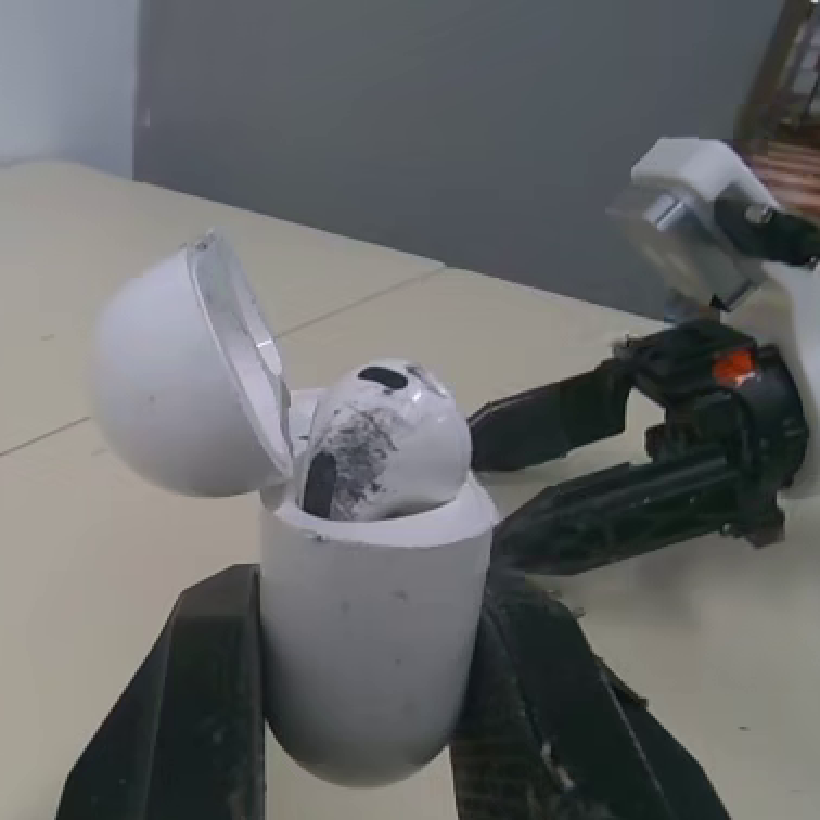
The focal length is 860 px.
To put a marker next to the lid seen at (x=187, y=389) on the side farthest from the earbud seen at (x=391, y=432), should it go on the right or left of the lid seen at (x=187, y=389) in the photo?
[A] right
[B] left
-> B
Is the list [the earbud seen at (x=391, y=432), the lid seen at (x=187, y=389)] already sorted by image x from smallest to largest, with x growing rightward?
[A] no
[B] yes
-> A
